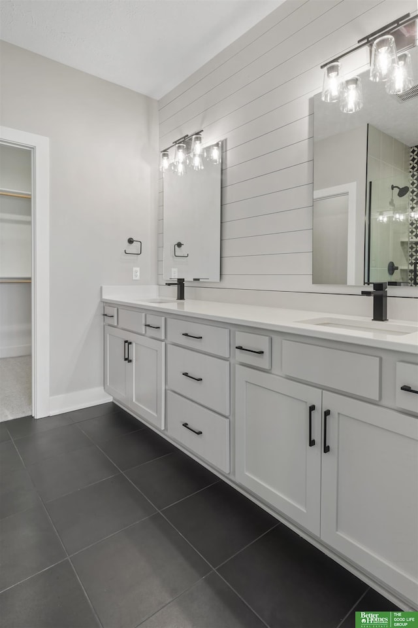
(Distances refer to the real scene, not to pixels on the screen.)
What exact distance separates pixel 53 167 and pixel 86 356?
4.90ft

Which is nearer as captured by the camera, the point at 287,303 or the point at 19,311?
the point at 287,303

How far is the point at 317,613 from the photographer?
1.10m

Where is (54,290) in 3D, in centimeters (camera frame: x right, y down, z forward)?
(-120, -18, 270)

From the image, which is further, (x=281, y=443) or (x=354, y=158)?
(x=354, y=158)

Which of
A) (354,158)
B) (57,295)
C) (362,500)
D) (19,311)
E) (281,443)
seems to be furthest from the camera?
(19,311)

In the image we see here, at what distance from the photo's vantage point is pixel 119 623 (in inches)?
42.1

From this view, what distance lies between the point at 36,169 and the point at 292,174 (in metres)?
1.85

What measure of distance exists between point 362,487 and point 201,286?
73.8 inches

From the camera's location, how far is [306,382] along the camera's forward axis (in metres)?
1.28

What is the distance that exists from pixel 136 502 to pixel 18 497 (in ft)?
1.90

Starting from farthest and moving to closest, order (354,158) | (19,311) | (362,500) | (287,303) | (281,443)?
(19,311), (287,303), (354,158), (281,443), (362,500)

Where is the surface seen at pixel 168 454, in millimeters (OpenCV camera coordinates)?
(-246, 850, 2102)

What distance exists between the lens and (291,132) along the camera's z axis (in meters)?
1.98

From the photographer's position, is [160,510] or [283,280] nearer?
[160,510]

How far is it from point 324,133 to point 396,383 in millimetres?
1370

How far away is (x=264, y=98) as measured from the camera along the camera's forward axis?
2146mm

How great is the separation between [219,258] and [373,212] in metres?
1.15

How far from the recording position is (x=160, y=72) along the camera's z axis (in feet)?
9.07

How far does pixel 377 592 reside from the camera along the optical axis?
1.17 meters

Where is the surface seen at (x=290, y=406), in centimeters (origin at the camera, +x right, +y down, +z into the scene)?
(32, 36, 134)

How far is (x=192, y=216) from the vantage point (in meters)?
2.76

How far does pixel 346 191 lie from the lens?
67.1 inches
